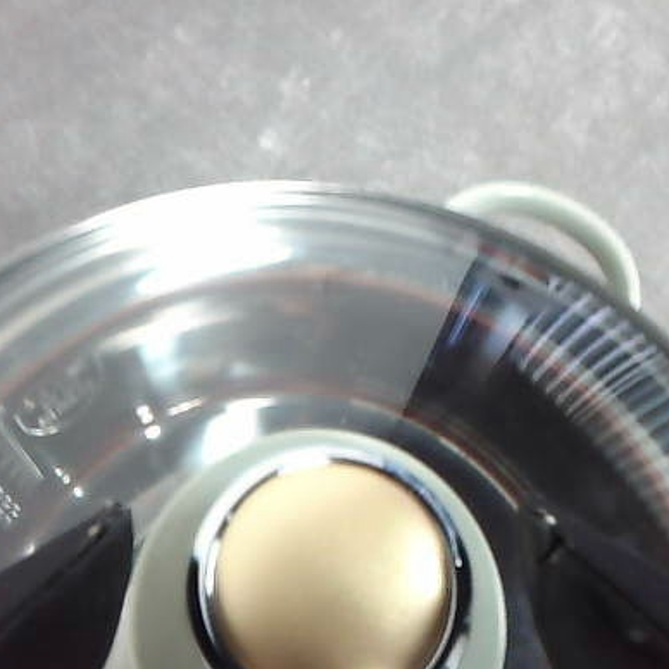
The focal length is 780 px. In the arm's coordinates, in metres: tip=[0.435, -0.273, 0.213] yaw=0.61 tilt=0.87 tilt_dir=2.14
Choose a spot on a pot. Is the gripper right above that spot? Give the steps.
Pot: pixel (554, 219)
Where the gripper would land: (324, 526)
Error right in the picture ≈ 0.078 m
Error up in the picture ≈ 0.125 m
Picture right, in the arm's axes = (cos(yaw), sin(yaw)) = (cos(0.61), sin(0.61)) = (0.820, 0.573)
Picture up, in the arm's axes = (-sin(yaw), cos(yaw)) = (-0.573, 0.820)
Move = error right × picture right + error up × picture up = 0.078 × (0.820, 0.573) + 0.125 × (-0.573, 0.820) = (-0.008, 0.147) m
Target = tip + move = (0.435, -0.273) + (-0.008, 0.147) = (0.427, -0.126) m
Distance to move = √((-0.008)² + 0.147²) = 0.147 m
Lined up (within 0.02 m)? 0.147 ≥ 0.02, so no
